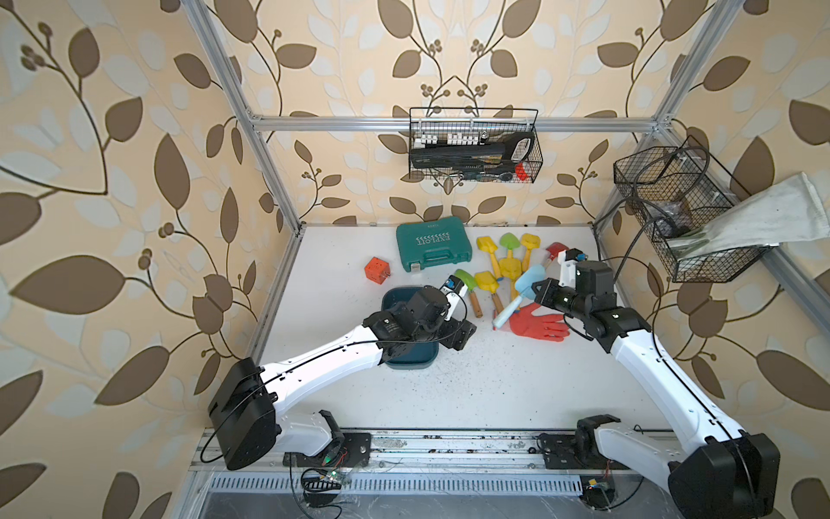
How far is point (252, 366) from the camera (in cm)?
44.4
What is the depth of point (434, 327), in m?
0.61
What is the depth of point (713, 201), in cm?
72.7
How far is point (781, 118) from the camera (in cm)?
61.9
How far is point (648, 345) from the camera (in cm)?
51.4
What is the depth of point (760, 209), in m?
0.61
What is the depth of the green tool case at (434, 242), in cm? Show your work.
True size ≈ 16.8 cm
Endpoints: (430, 220), (437, 264)
Size in the image = √((437 − 430)² + (264 − 220)²) = 45 px
Focal length ≈ 320 px
Distance from the camera = focal length × true size ÷ size in the image = 320 × 16.8 ÷ 45 = 119.5 cm
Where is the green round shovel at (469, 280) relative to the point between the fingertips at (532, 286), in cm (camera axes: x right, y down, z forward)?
-13.2, 0.0, 23.2
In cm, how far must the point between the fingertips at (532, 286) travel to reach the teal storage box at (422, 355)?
33.8
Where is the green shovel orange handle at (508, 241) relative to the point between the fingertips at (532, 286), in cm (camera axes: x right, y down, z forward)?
2.7, -13.5, 35.3
